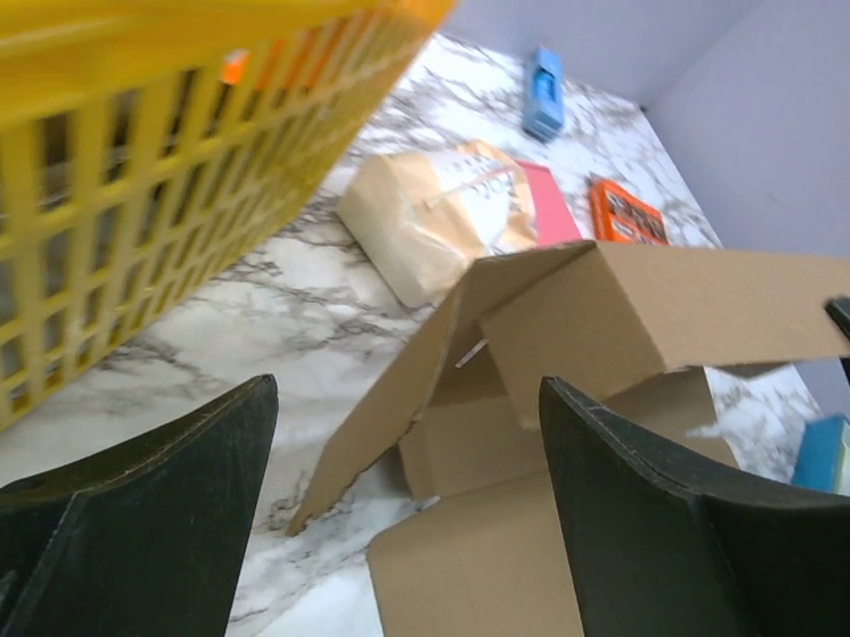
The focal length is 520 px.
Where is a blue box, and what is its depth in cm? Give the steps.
Location: (545, 73)
Edge pixels: (525, 93), (562, 93)
Span in the image = 562 - 525 = 37 px
Actual span ≈ 4.8 cm
Depth = focal length × actual span / span in the image = 520 × 4.8 / 37 = 67.5 cm
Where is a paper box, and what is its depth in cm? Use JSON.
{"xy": [620, 319], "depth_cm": 19.4}
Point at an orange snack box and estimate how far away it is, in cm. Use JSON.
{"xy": [624, 219], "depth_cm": 58.0}
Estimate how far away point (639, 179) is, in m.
0.72
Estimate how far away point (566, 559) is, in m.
0.35
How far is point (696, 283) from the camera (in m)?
0.22
